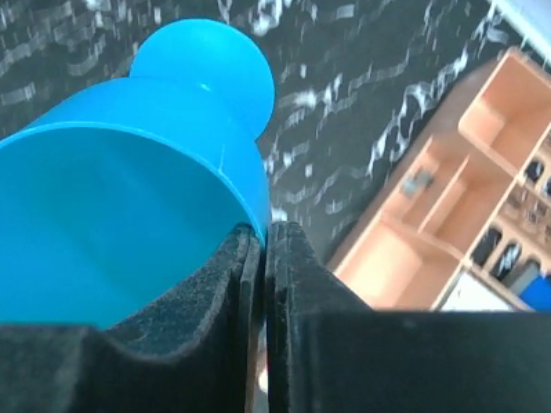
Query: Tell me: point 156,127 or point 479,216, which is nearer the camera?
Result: Point 156,127.
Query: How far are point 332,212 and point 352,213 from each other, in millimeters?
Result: 19 millimeters.
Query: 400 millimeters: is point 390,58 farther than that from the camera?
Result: Yes.
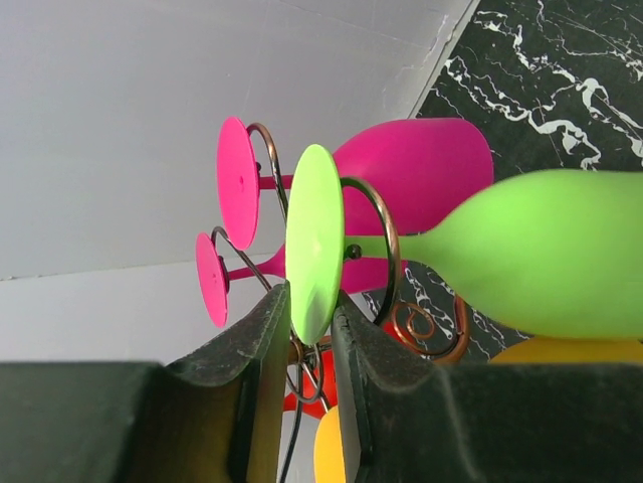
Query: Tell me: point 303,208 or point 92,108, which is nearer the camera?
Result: Point 303,208.
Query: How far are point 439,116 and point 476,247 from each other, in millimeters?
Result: 428 millimeters.
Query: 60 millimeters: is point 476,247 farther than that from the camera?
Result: Yes.
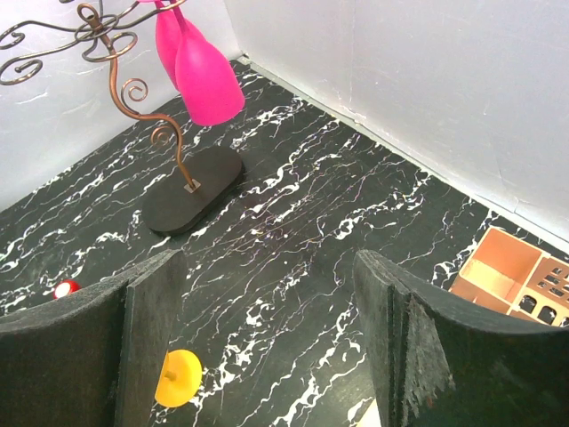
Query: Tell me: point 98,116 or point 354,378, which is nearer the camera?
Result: Point 354,378.
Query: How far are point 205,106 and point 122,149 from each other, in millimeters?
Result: 405 millimeters.
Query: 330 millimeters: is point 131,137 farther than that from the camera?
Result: Yes.
